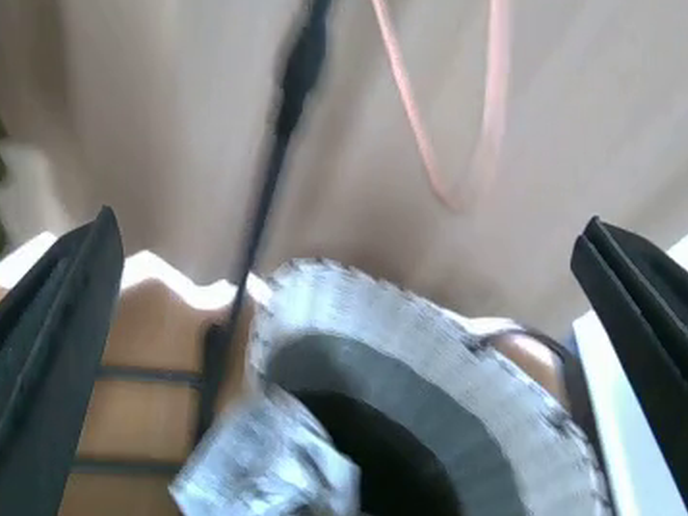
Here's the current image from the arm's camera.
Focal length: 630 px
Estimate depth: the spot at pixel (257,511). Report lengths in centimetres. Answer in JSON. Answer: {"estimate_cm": 57.0}
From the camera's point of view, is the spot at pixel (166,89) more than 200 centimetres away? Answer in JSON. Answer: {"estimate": false}
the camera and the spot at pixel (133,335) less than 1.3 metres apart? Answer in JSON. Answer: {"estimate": true}
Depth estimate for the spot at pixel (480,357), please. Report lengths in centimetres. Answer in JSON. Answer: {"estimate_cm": 76.5}
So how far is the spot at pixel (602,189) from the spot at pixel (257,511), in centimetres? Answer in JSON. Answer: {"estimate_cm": 69.3}
